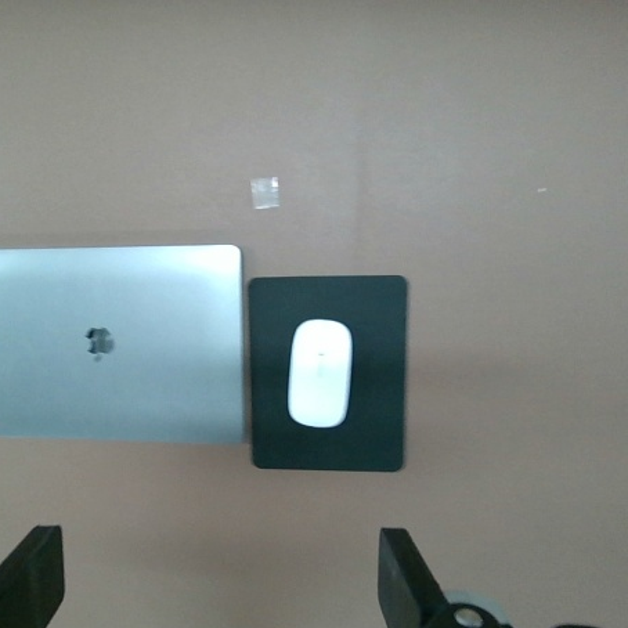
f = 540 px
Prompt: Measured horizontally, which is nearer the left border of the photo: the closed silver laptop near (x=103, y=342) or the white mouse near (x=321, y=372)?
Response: the closed silver laptop

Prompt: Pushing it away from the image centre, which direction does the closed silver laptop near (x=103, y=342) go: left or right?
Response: left

